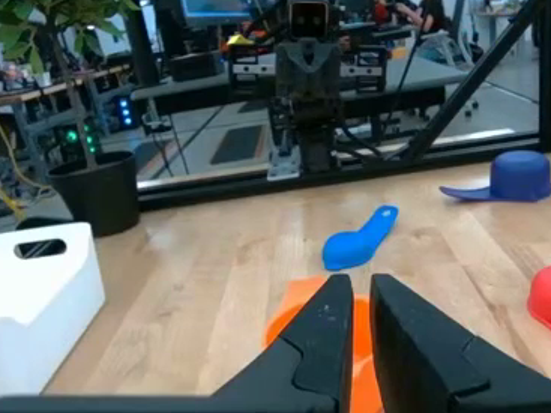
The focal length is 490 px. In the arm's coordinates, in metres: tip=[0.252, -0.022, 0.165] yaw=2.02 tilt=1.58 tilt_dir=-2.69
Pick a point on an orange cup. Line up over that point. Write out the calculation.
Orange cup: at (367, 397)
Spot straight below the gripper: below the image
Offset right in the image ≈ -0.004 m
Offset up in the image ≈ 0.162 m
Image right, in the arm's axes = (cos(yaw), sin(yaw)) = (cos(2.02), sin(2.02)) = (-0.434, 0.901)
Image up, in the arm's axes = (-sin(yaw), cos(yaw)) = (-0.901, -0.434)
Move = offset right * image right + offset up * image up = -0.004 * (-0.434, 0.901) + 0.162 * (-0.901, -0.434) = (-0.144, -0.074) m
Goal = tip + move = (0.252, -0.022) + (-0.144, -0.074) = (0.108, -0.096) m
Length of the move = sqrt((-0.144)^2 + (-0.074)^2) = 0.162 m
Lined up before moving (within 0.02 m)? 0.162 >= 0.02, so no
